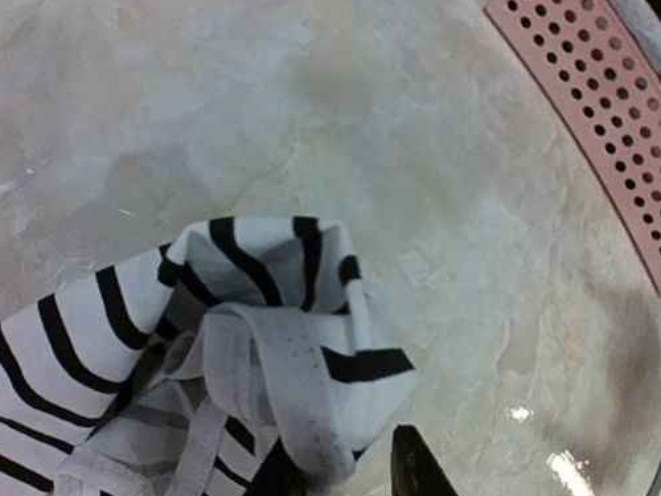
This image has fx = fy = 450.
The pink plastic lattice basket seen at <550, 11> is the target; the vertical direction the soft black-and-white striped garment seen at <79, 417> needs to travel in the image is up.
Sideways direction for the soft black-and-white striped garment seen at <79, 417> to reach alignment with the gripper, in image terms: right.
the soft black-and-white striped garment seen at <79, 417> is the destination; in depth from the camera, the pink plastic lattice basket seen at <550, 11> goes closer
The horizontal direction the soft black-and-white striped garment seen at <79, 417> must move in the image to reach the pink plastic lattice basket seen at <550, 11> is right.
